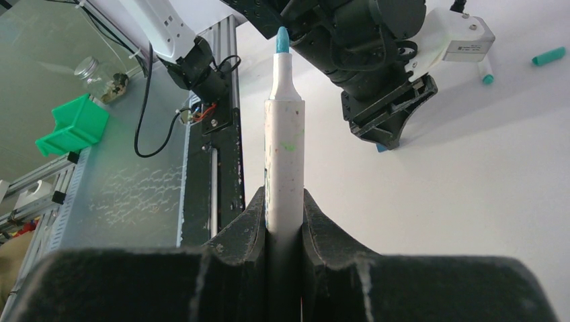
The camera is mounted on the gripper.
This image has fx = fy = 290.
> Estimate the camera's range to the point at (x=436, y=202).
About 34.0 centimetres.
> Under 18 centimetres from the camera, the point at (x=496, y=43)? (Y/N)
N
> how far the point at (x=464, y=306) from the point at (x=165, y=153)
Just about 64.7 centimetres.
